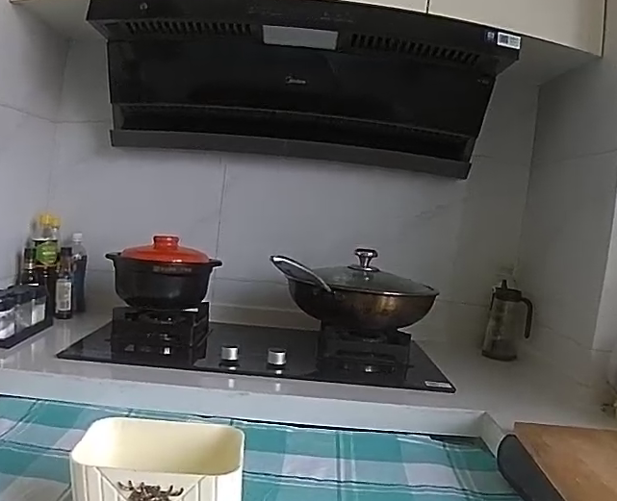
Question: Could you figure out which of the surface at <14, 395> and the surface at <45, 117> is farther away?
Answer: the surface at <45, 117>

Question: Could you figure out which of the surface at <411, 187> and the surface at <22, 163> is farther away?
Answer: the surface at <411, 187>

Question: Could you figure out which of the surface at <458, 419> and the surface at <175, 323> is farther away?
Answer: the surface at <175, 323>

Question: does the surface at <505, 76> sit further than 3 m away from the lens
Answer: no

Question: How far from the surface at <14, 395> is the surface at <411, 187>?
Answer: approximately 0.98 m

